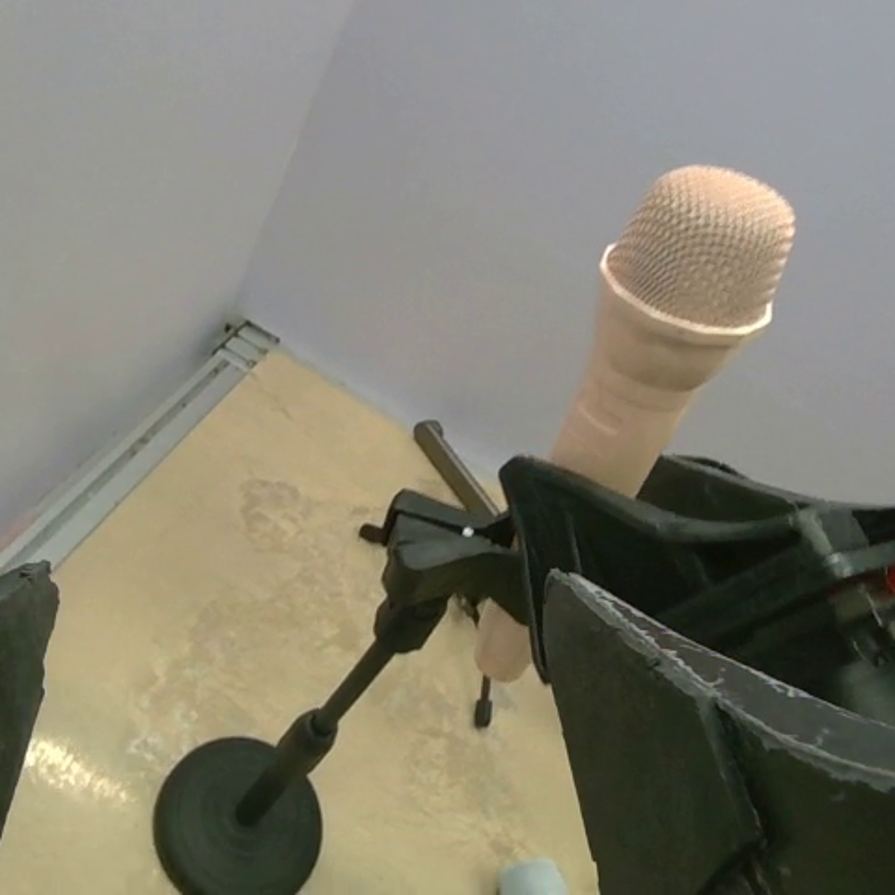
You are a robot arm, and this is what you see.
the black round-based clip stand @ 224,856 horizontal side vs hand: left
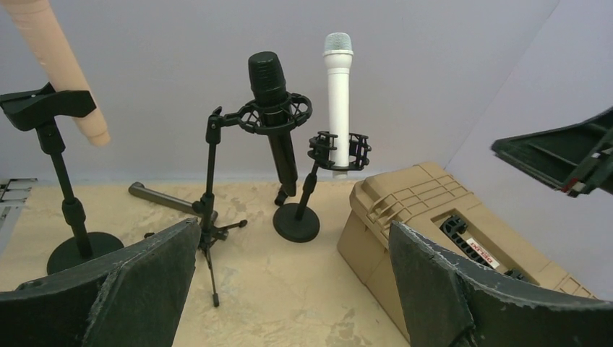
the clip stand @ 32,108 horizontal side vs hand: left
